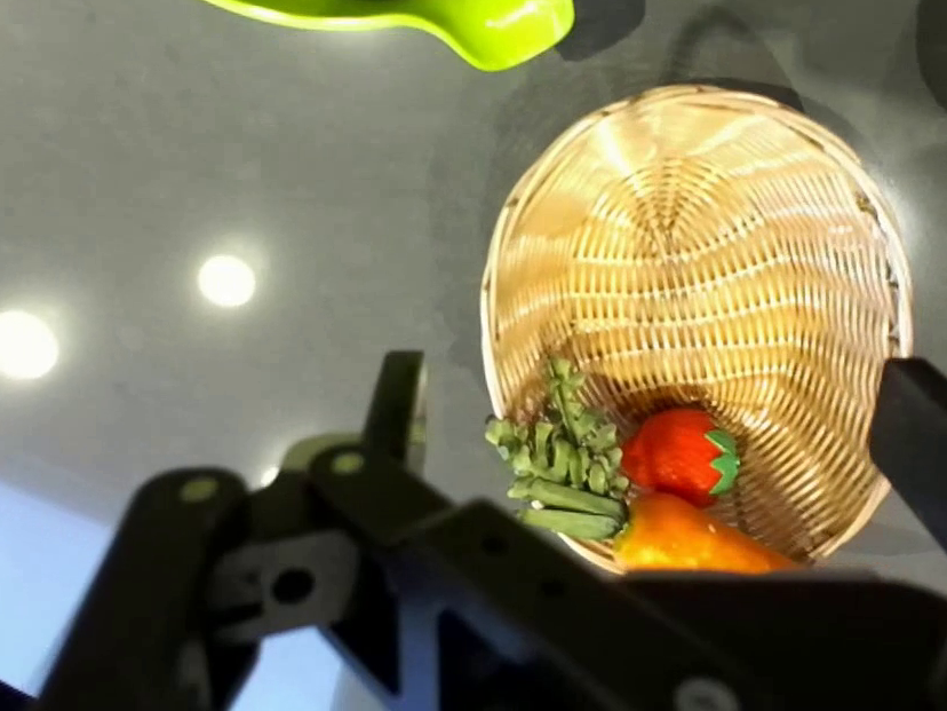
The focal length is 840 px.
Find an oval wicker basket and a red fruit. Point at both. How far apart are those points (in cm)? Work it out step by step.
Oval wicker basket: pixel (683, 230), depth ~ 35.1 cm
Red fruit: pixel (675, 457), depth ~ 35.6 cm
Gap in the image plane ~ 9.6 cm
Depth gap = 35.6 - 35.1 = 0.5 cm
Total distance = sqrt(gap in the image plane**2 + depth gap**2) = sqrt(9.6**2 + 0.5**2) = 9.6 cm
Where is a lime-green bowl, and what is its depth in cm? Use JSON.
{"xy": [500, 18], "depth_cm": 25.0}
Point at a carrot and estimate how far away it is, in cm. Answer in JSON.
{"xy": [687, 536], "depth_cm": 33.4}
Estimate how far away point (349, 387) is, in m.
0.410
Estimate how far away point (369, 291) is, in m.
0.385
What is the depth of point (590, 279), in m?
0.365
